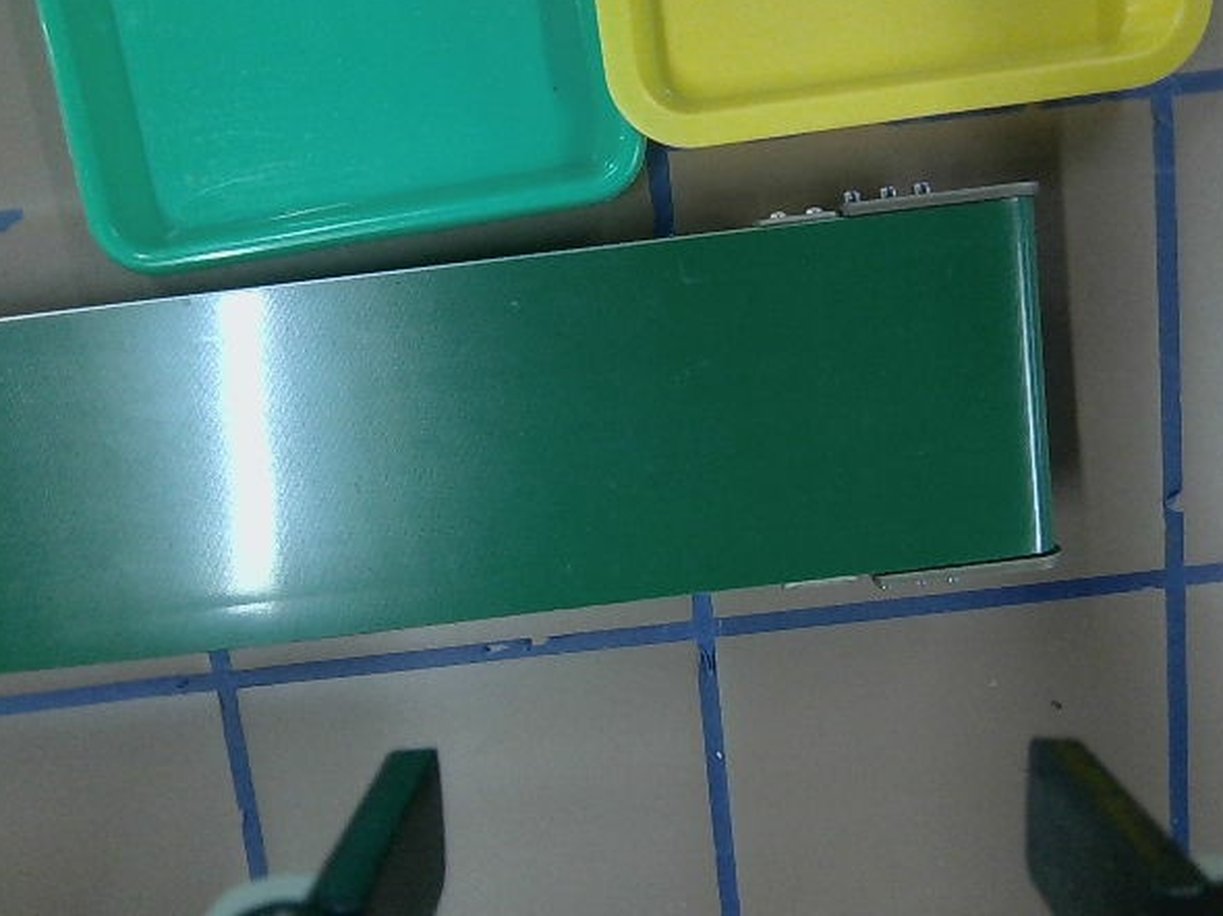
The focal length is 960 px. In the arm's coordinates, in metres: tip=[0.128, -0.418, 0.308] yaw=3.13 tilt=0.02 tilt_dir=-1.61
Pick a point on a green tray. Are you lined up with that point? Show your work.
Green tray: pixel (282, 86)
Spot straight below the gripper: (687, 504)
Offset right in the image ≈ -0.179 m
Offset up in the image ≈ 0.189 m
Image right, in the arm's axes = (cos(yaw), sin(yaw)) = (cos(3.13), sin(3.13)) = (-1.000, 0.012)
Image up, in the arm's axes = (-sin(yaw), cos(yaw)) = (-0.012, -1.000)
Move = offset right · image right + offset up · image up = -0.179 · (-1.000, 0.012) + 0.189 · (-0.012, -1.000) = (0.177, -0.191) m
New position = tip + move = (0.128, -0.418) + (0.177, -0.191) = (0.305, -0.609) m
Distance to move = √(0.177² + (-0.191)²) = 0.260 m
Lined up (within 0.02 m)? 0.260 ≥ 0.02, so no
